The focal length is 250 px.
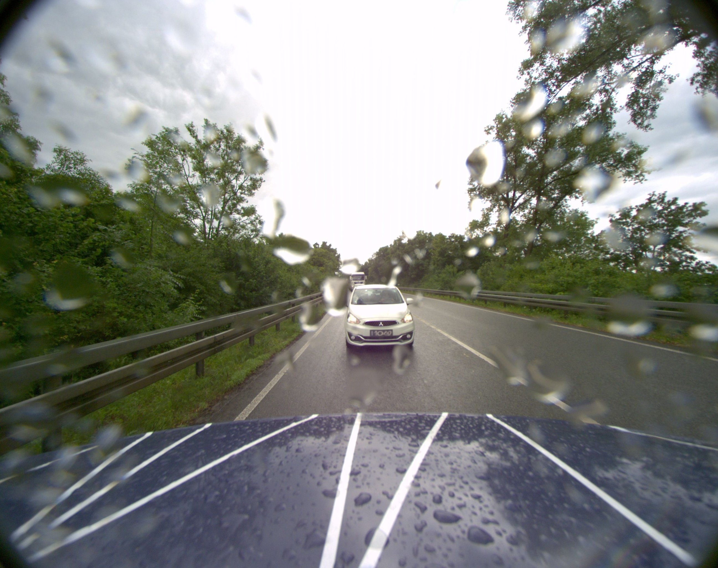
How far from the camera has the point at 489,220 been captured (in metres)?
34.5

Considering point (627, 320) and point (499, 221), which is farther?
point (499, 221)

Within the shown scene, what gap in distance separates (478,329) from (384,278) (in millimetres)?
66555

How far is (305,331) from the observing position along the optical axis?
880 cm

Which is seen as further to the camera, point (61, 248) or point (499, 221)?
point (499, 221)

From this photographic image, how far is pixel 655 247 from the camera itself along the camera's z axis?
27.1m

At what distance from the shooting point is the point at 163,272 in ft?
22.7

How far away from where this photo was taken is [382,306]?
737cm

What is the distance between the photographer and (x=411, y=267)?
137ft

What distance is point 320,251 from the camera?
51479 millimetres

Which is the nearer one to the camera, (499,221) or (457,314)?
(457,314)

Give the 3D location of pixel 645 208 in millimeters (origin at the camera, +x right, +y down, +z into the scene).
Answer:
(30899, -8501, 27353)

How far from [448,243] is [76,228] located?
35326 millimetres

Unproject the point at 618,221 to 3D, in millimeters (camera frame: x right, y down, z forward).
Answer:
(29474, -7478, 28825)

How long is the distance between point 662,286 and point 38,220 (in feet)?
58.6

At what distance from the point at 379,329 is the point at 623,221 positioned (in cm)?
3866

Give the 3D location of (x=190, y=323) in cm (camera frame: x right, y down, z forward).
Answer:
(-408, 87, 607)

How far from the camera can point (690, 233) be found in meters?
25.6

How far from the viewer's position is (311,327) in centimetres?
939

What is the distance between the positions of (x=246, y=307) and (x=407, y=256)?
1381 inches

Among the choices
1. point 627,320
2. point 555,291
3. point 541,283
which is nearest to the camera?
point 627,320

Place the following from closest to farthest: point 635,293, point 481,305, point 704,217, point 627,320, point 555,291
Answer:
point 627,320 < point 635,293 < point 555,291 < point 481,305 < point 704,217

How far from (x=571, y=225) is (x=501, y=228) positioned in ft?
29.1
